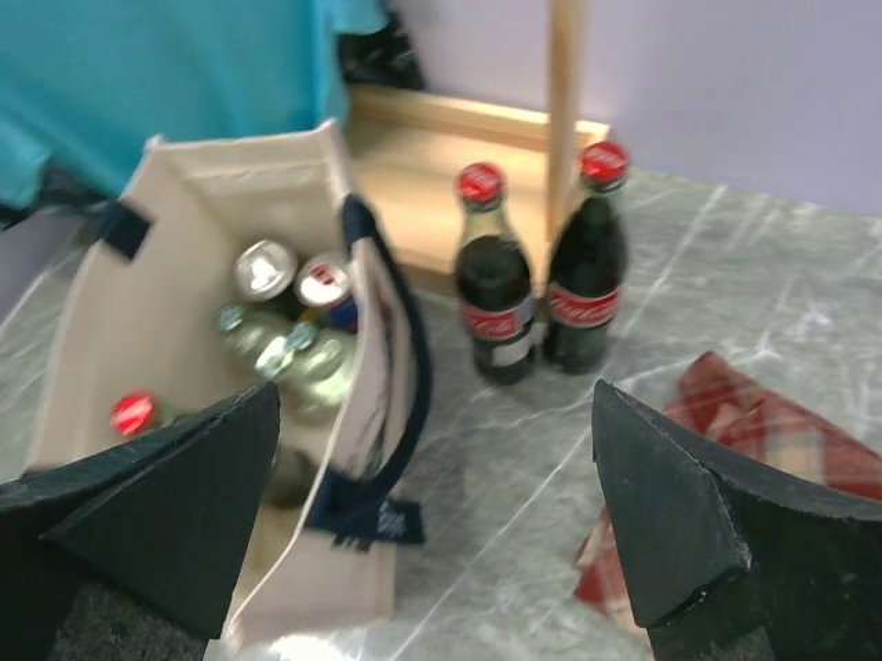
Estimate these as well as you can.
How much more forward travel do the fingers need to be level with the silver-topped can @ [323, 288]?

Approximately 0.251 meters.

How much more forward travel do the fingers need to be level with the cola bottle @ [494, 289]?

Approximately 0.187 meters.

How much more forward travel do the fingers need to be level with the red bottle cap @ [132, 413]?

Approximately 0.084 meters.

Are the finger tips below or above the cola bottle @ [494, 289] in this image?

In the image, the finger tips are below the cola bottle @ [494, 289].

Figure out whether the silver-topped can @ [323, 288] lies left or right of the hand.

left

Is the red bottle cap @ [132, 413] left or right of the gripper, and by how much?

From here, 0.187 meters to the left.

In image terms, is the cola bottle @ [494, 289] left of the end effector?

No

